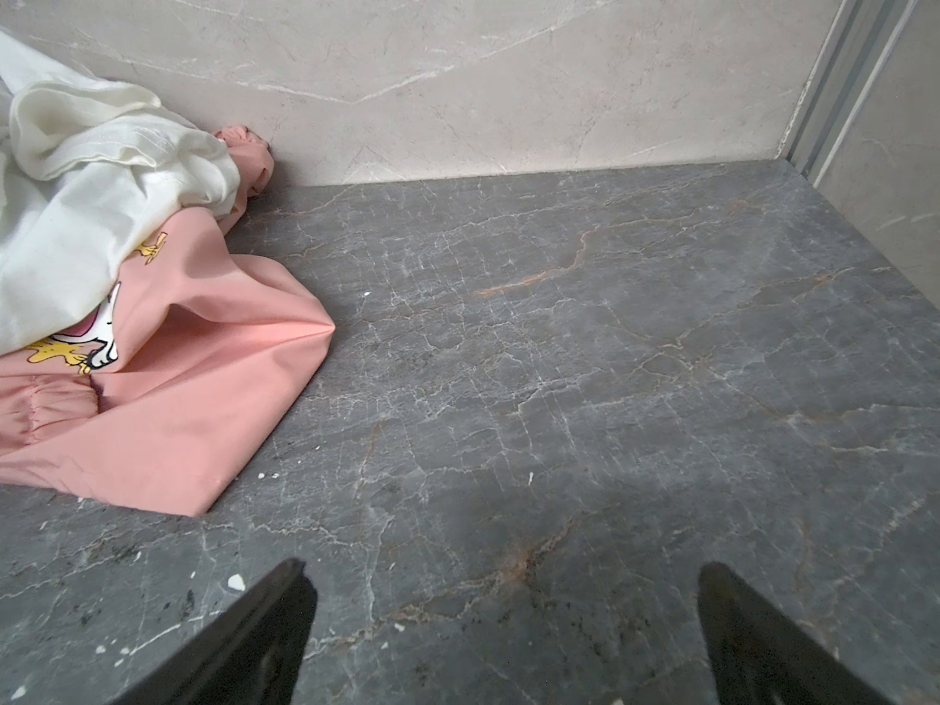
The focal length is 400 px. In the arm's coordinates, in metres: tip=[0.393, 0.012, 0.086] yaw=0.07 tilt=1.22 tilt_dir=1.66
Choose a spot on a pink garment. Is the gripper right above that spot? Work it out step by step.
Pink garment: pixel (130, 409)
Going straight down, the gripper lands at: (513, 641)
Offset right in the picture ≈ -0.186 m
Offset up in the picture ≈ 0.088 m
Picture right, in the arm's axes = (cos(yaw), sin(yaw)) = (cos(0.07), sin(0.07)) = (0.998, 0.070)
Picture up, in the arm's axes = (-sin(yaw), cos(yaw)) = (-0.070, 0.998)
Move = offset right × picture right + offset up × picture up = -0.186 × (0.998, 0.070) + 0.088 × (-0.070, 0.998) = (-0.192, 0.075) m
Target = tip + move = (0.393, 0.012) + (-0.192, 0.075) = (0.201, 0.087) m
Distance to move = √((-0.192)² + 0.075²) = 0.206 m
Lined up (within 0.02 m)? 0.206 ≥ 0.02, so no
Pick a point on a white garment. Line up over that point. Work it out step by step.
White garment: pixel (83, 163)
Going straight down, the gripper lands at: (513, 641)
Offset right in the picture ≈ -0.249 m
Offset up in the picture ≈ 0.213 m
Picture right, in the arm's axes = (cos(yaw), sin(yaw)) = (cos(0.07), sin(0.07)) = (0.998, 0.070)
Picture up, in the arm's axes = (-sin(yaw), cos(yaw)) = (-0.070, 0.998)
Move = offset right × picture right + offset up × picture up = -0.249 × (0.998, 0.070) + 0.213 × (-0.070, 0.998) = (-0.263, 0.195) m
Target = tip + move = (0.393, 0.012) + (-0.263, 0.195) = (0.130, 0.207) m
Distance to move = √((-0.263)² + 0.195²) = 0.327 m
Lined up to begin with (within 0.02 m)? 0.327 ≥ 0.02, so no
